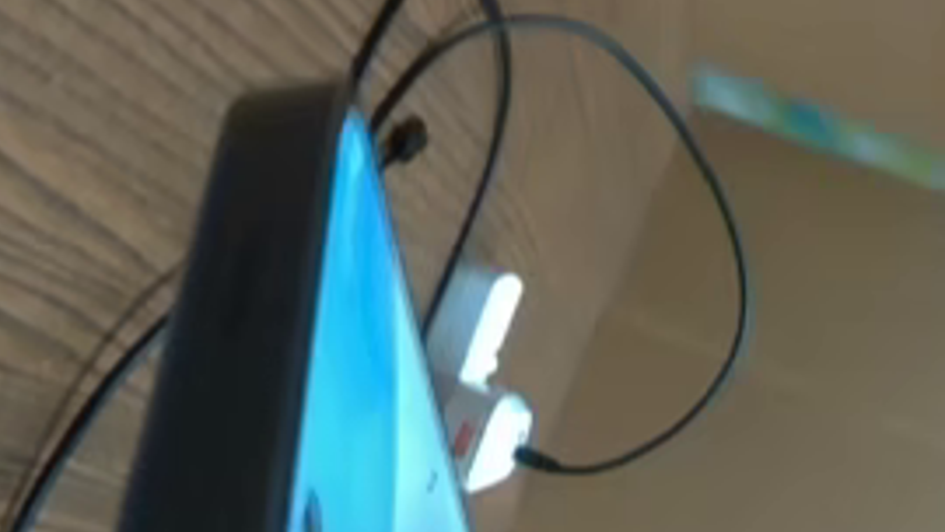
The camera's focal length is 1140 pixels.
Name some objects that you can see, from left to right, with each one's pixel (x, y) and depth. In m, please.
1. white plastic connector: [474, 320], 0.573 m
2. white plastic connector: [484, 428], 0.558 m

